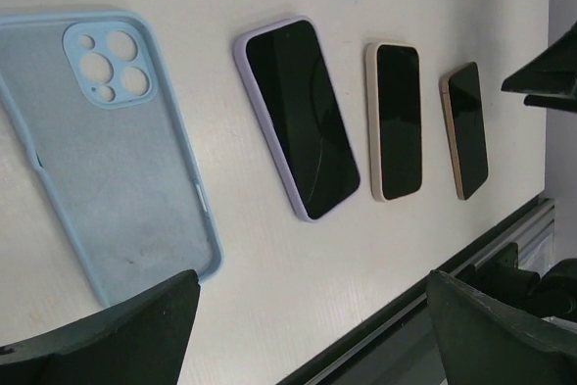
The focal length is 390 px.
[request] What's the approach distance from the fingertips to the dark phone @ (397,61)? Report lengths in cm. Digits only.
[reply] 27.4
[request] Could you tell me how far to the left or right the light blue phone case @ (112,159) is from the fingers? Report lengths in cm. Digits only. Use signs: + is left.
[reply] 11.5
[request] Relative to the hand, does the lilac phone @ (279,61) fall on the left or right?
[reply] left
